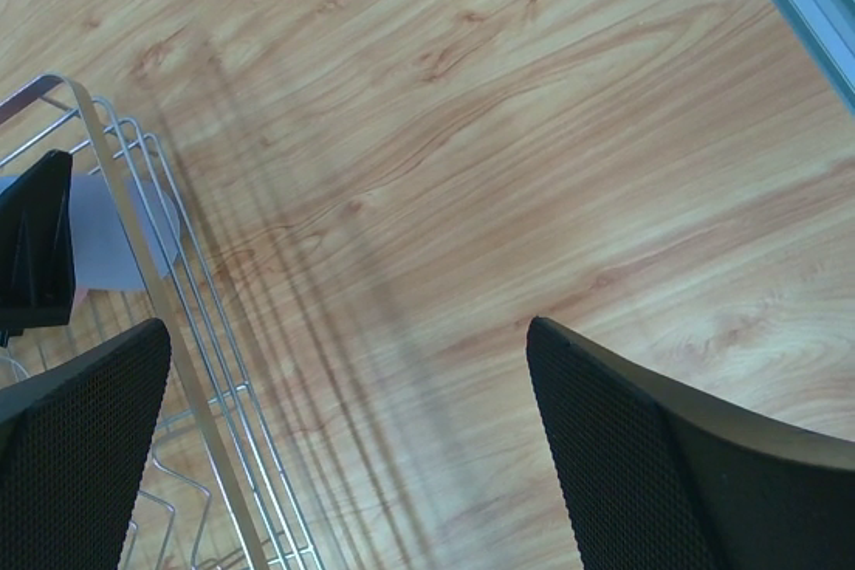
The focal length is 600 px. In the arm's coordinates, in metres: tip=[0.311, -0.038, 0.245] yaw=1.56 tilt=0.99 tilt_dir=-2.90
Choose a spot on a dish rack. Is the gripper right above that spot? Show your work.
Dish rack: at (220, 545)
Going straight down, the gripper lands at: (485, 310)
Error right in the image: about -0.184 m
Error up in the image: about -0.166 m
Image right, in the arm's axes = (cos(yaw), sin(yaw)) = (cos(1.56), sin(1.56)) = (0.011, 1.000)
Image up, in the arm's axes = (-sin(yaw), cos(yaw)) = (-1.000, 0.011)
Move = error right * image right + error up * image up = -0.184 * (0.011, 1.000) + (-0.166) * (-1.000, 0.011) = (0.164, -0.186) m
Target = tip + move = (0.311, -0.038) + (0.164, -0.186) = (0.475, -0.224) m
Length of the move = sqrt(0.164^2 + (-0.186)^2) = 0.248 m
Lined up (within 0.02 m)? 0.248 >= 0.02, so no
